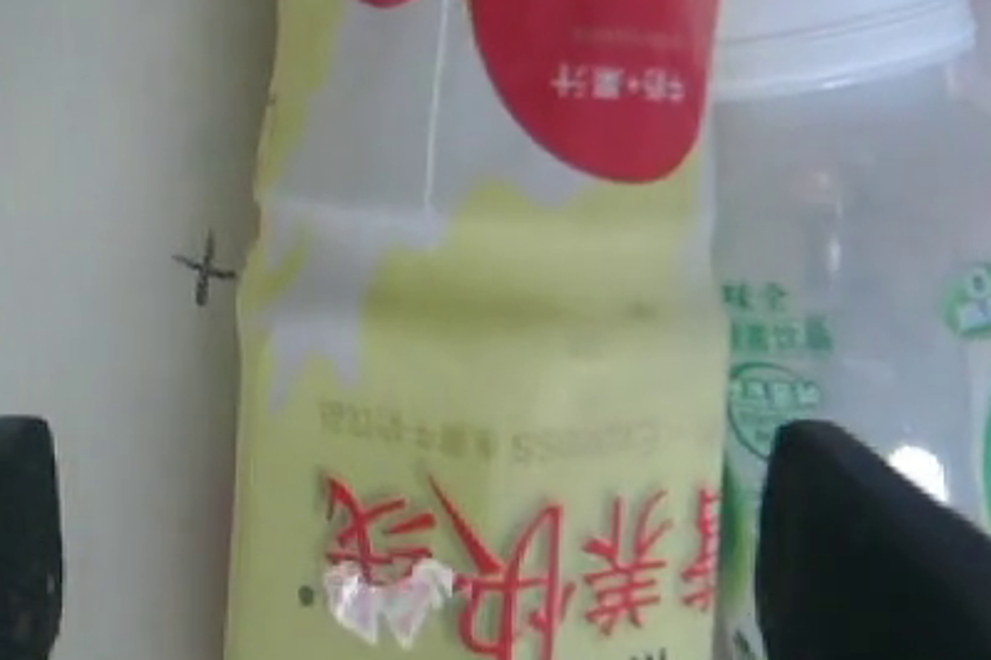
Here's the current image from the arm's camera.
Q: I need the yellow-label bottle at (488,368) at the white-green bottle at (860,368). Do I move it left or right in the picture?
A: Right
Q: Considering only vertical motion in the image, which direction moves the gripper away from the yellow-label bottle at (488,368)?
A: Down
